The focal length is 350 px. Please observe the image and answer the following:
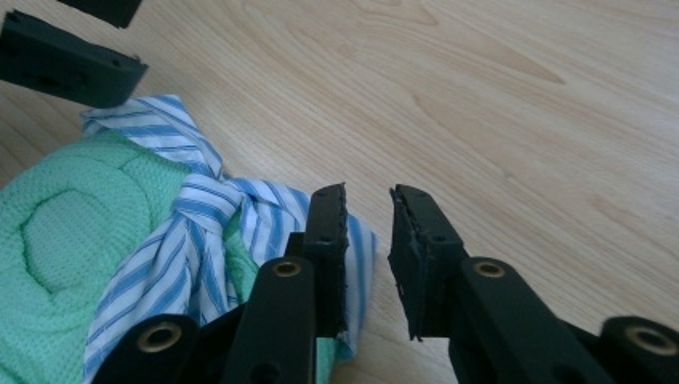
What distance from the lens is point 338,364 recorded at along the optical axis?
0.405 feet

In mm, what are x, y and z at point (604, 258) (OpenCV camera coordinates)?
(103, 25, 133)

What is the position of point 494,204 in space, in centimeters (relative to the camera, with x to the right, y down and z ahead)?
(6.5, 0.5, 14.4)

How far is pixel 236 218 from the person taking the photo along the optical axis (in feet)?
0.427

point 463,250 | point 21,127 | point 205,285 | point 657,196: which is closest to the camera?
point 463,250

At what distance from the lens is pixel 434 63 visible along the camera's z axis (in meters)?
0.175

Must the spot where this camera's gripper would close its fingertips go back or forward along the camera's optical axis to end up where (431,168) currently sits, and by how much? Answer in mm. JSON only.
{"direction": "forward", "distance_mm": 39}

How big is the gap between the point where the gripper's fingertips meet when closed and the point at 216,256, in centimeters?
5.2

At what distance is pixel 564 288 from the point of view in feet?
0.425

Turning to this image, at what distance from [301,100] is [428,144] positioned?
0.064 metres

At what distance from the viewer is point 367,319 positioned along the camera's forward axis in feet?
0.423

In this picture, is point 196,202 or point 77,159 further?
point 77,159

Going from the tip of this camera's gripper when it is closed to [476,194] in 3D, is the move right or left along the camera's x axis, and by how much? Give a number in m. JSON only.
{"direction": "right", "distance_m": 0.049}

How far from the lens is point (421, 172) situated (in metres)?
0.152

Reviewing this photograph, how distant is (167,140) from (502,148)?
0.146m

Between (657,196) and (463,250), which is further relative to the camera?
(657,196)

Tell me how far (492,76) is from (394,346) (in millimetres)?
134

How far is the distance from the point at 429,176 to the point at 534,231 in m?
0.046

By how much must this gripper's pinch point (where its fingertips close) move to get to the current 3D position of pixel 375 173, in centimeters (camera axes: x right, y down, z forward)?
(0.7, -1.7, 4.0)

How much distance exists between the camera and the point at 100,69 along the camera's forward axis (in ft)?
0.394

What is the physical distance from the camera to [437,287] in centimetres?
7.6

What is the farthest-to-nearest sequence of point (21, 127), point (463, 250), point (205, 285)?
1. point (21, 127)
2. point (205, 285)
3. point (463, 250)

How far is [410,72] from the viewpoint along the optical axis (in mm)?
173

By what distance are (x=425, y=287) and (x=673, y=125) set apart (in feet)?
0.529

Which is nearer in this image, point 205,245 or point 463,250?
point 463,250

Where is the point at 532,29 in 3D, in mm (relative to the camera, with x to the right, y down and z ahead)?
(102, -86, 181)
